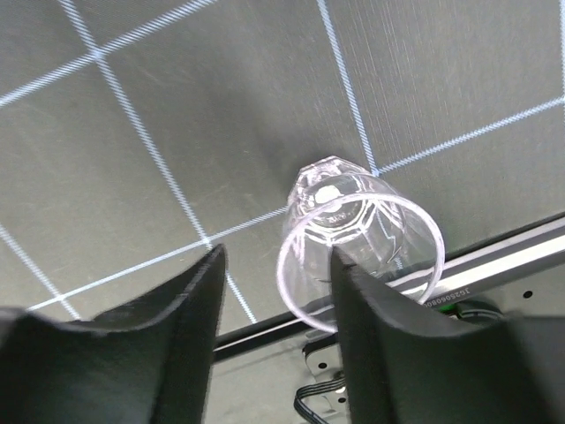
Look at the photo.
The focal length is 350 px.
- Guess how far the spot at (310, 114) is from the lens.
- 17.4 cm
- Of the spot at (260, 369) and the spot at (376, 172), which lies nearer to the camera?
- the spot at (376, 172)
- how far is the spot at (376, 172) from the spot at (249, 140) in real life
- 7.1 cm
